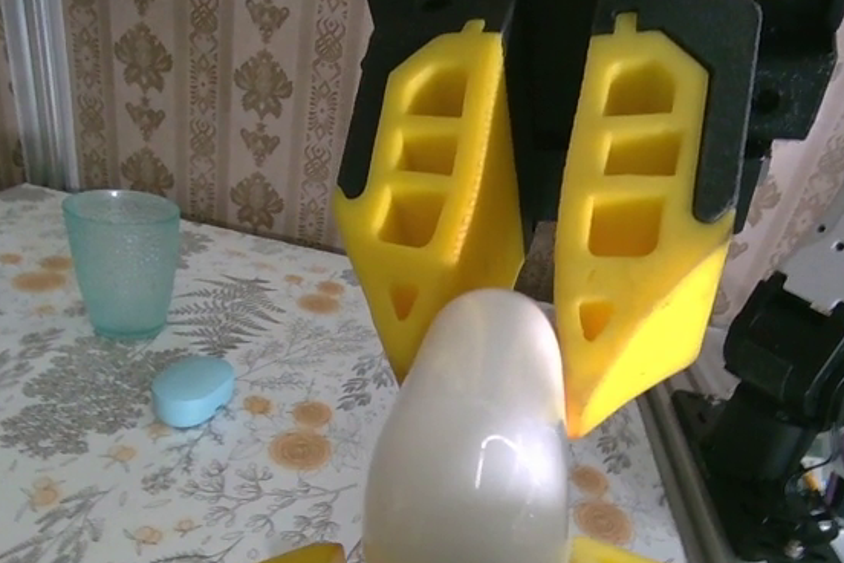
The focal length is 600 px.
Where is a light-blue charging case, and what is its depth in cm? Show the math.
Pixel: (194, 392)
Edges: (152, 391), (233, 391)
Size in pixels = 233 − 152 = 81 px
Real size ≈ 5.0 cm
Depth = focal length × real size / size in pixels = 600 × 5.0 / 81 = 37.0 cm
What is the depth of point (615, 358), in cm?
8.6
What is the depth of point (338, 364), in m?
0.489
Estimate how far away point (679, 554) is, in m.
0.374
